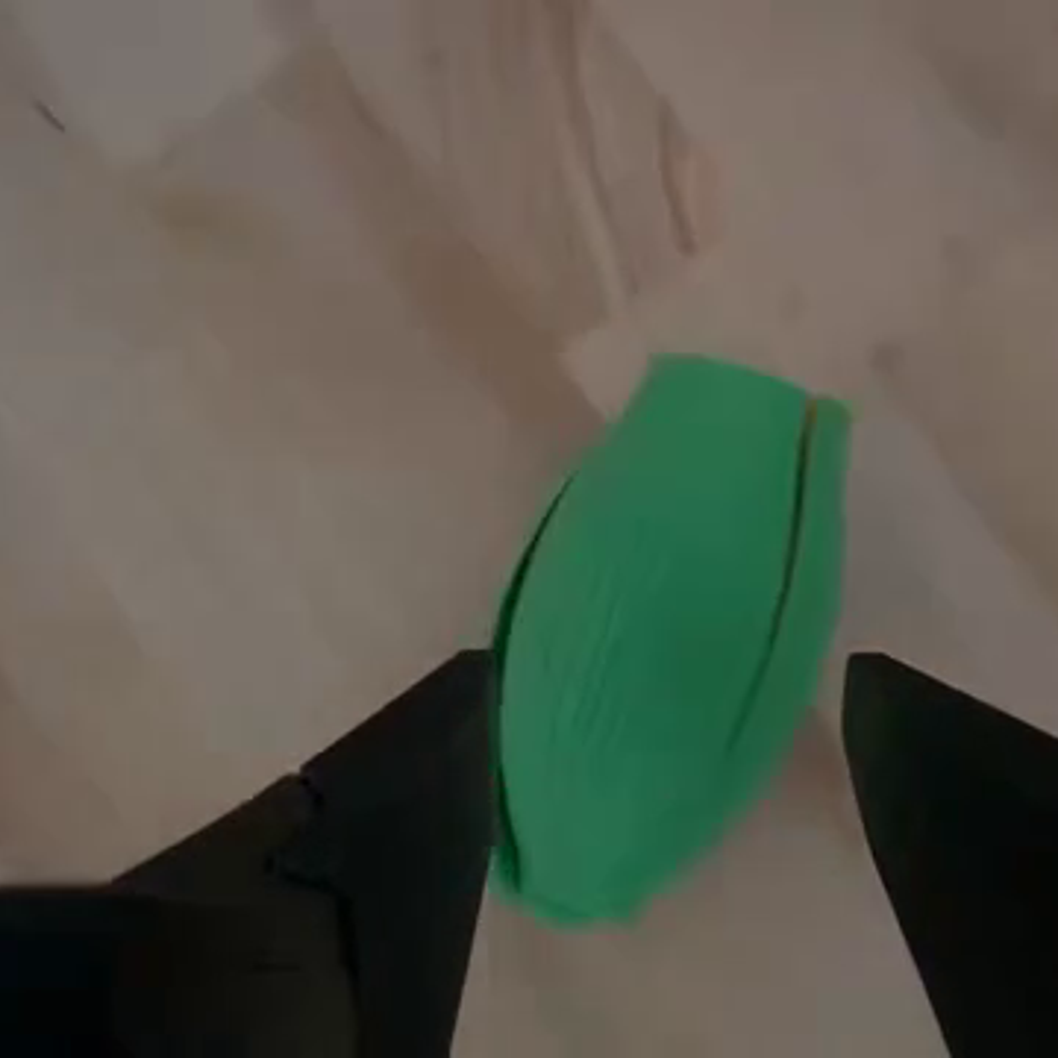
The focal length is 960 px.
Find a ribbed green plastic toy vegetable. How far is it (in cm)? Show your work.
Position in the image: (671, 603)
Opposite edges: (554, 917), (764, 377)
Apparent size = √((764 − 554)² + (917 − 377)²) = 579 px
Real size ≈ 8.8 cm
Distance from the camera = focal length × real size / apparent size = 960 × 8.8 / 579 = 14.6 cm
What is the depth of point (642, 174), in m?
0.185
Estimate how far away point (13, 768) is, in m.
0.178
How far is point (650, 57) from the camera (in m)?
0.187
